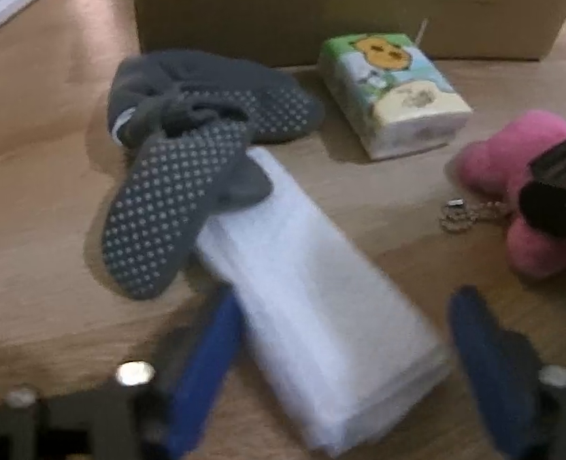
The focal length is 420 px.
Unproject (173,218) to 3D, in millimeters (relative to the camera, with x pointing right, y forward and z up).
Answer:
(-33, 123, 3)

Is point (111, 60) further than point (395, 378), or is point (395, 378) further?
point (111, 60)

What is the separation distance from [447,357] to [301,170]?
0.090 metres

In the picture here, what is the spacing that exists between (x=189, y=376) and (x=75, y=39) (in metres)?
0.236

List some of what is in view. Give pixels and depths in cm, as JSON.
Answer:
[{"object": "folded white towel", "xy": [318, 314], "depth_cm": 11.8}]

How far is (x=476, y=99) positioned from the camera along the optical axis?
0.199 meters

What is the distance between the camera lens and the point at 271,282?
122 mm

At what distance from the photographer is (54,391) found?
113mm

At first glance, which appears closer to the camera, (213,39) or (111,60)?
(213,39)

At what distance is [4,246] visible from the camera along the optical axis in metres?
0.140

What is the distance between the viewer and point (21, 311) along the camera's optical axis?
0.126m

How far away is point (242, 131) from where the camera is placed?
0.464 ft

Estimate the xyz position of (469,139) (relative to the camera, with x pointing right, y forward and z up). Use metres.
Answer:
(0.088, 0.180, 0.042)

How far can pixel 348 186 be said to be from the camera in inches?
6.38

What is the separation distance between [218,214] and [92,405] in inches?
2.92

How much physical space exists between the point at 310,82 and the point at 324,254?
106mm

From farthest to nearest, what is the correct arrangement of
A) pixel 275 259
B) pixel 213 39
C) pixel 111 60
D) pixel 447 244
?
pixel 111 60
pixel 213 39
pixel 447 244
pixel 275 259

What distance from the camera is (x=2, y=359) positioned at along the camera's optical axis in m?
0.115
